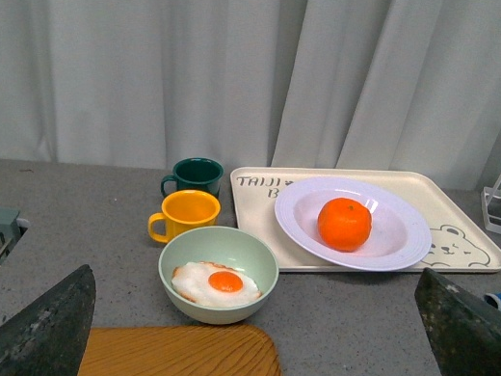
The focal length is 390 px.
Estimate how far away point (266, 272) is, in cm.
44.7
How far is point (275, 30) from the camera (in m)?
0.580
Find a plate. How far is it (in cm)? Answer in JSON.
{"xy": [398, 244], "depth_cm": 55.7}
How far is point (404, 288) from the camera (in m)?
0.496
